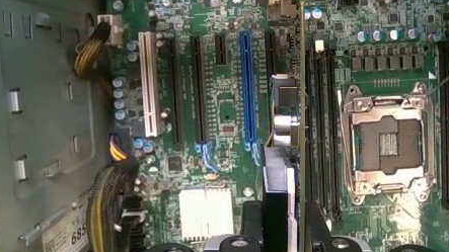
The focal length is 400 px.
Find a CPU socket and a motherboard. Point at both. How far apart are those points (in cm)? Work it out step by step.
CPU socket: pixel (388, 130), depth ~ 33.4 cm
Motherboard: pixel (397, 82), depth ~ 33.3 cm
Gap across the image ~ 4.0 cm
Depth gap = 33.4 - 33.3 = 0.1 cm
Straight-line distance = sqrt(gap across the image**2 + depth gap**2) = sqrt(4.0**2 + 0.1**2) = 4.0 cm
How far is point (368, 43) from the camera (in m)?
0.330
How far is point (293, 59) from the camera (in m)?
0.332
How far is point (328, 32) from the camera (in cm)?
33.1
